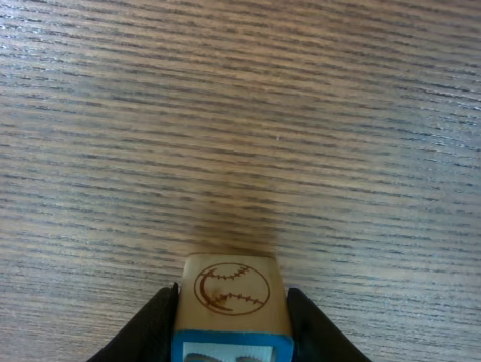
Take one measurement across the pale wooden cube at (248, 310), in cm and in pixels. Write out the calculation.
Actual span ≈ 2.7 cm
Edge pixels: (178, 310), (286, 310)
Apparent span = 286 - 178 = 108 px
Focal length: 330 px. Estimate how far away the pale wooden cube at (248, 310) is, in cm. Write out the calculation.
Depth = focal length * actual span / apparent span = 330 * 2.7 / 108 = 8.3 cm
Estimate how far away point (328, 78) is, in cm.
8.4
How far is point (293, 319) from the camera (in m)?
0.079
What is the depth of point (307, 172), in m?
0.094
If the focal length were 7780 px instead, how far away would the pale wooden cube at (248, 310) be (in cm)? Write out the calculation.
Depth = focal length * actual span / apparent span = 7780 * 2.7 / 108 = 194.5 cm
